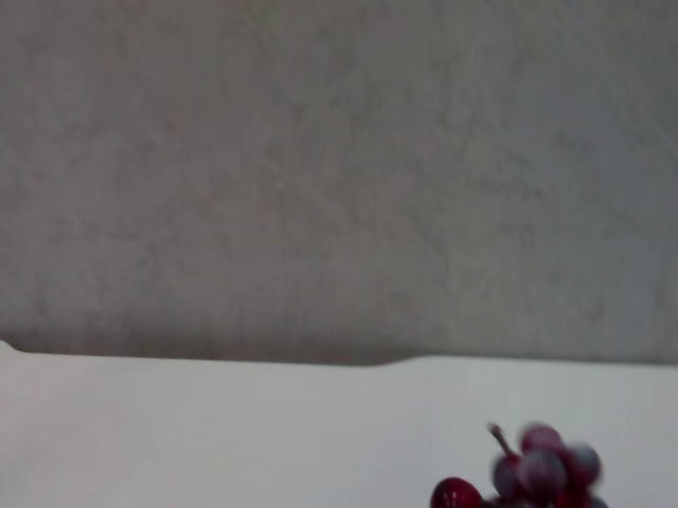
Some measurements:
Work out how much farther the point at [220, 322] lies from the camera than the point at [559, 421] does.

12.5 cm more distance.

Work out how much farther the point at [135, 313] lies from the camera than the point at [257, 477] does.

17.9 cm more distance.

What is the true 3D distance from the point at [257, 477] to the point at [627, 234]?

They're about 29.3 cm apart.

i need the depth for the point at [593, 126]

I'd estimate 43.1 cm.

